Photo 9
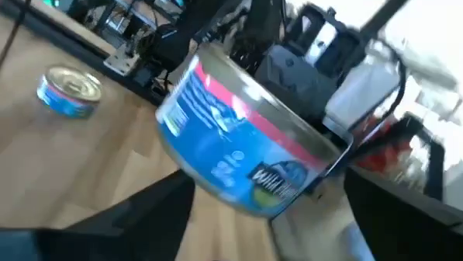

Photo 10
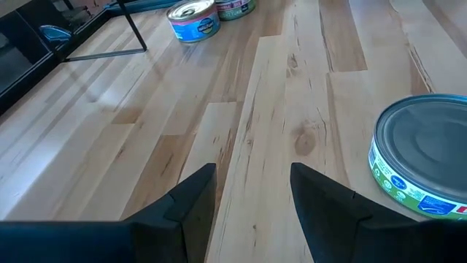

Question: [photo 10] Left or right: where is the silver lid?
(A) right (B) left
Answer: (A) right

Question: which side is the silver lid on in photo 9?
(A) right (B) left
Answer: (B) left

